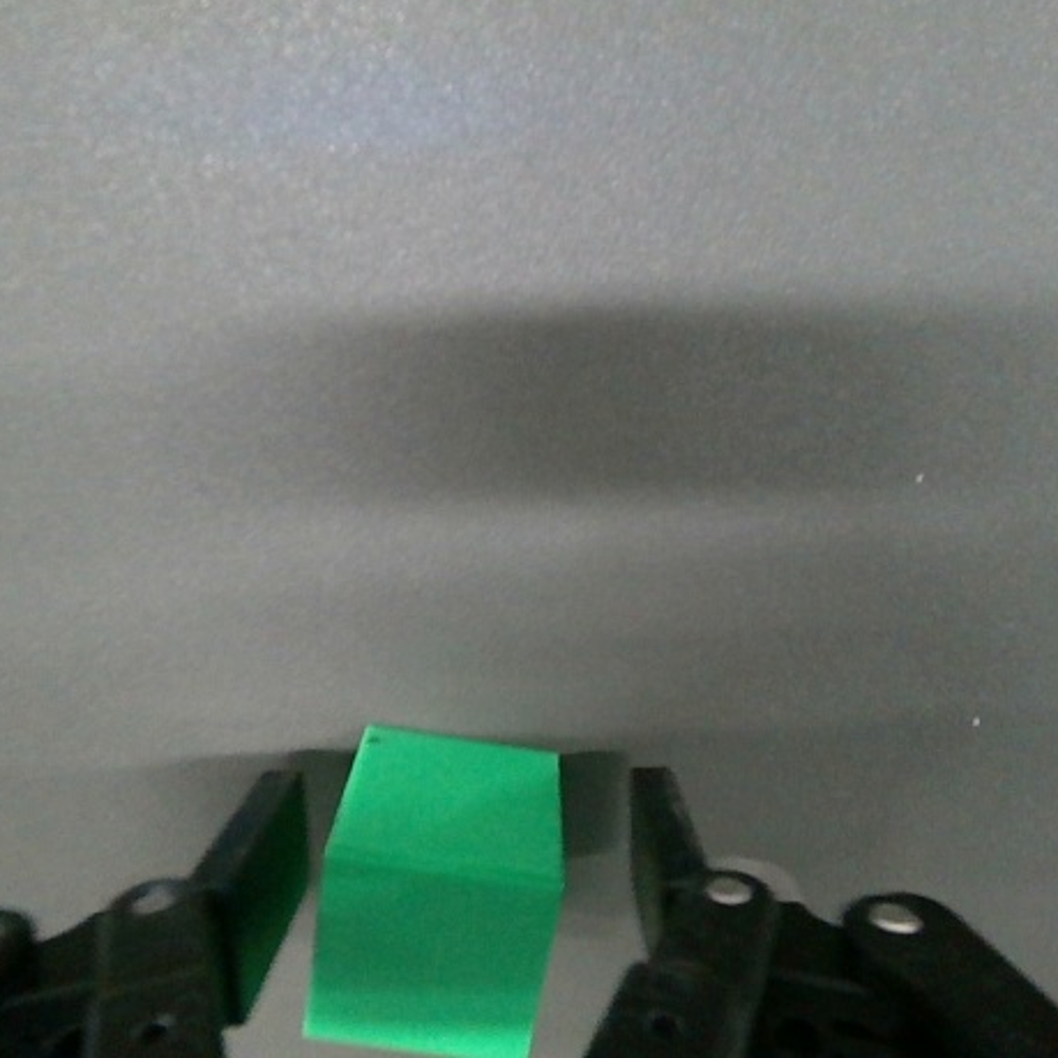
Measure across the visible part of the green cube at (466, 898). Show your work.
True size ≈ 3.3 cm
Opposite edges: (324, 880), (559, 910)
Size in pixels = √((559 - 324)² + (910 - 880)²) = 237 px
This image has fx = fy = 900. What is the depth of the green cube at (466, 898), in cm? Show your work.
Distance = focal length · true size / size in pixels = 900 · 3.3 / 237 = 12.5 cm
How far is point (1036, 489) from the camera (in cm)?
13.8
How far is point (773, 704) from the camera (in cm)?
14.9
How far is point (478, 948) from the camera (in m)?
0.125
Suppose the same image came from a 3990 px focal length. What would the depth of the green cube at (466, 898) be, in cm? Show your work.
Distance = focal length · true size / size in pixels = 3990 · 3.3 / 237 = 55.6 cm
